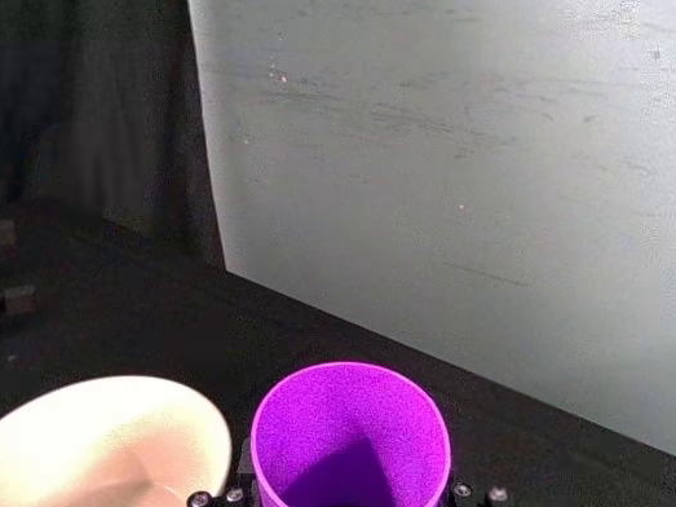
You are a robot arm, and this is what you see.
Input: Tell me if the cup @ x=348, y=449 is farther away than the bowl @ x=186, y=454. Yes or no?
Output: No.
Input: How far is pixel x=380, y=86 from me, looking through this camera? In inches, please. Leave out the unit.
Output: 28.7
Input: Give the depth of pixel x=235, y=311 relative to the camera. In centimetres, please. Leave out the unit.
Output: 51.5
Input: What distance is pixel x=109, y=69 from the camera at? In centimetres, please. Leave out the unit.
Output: 81.3
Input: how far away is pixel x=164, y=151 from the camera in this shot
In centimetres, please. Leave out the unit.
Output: 87.4
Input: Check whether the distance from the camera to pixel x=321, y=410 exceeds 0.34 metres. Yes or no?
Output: No.
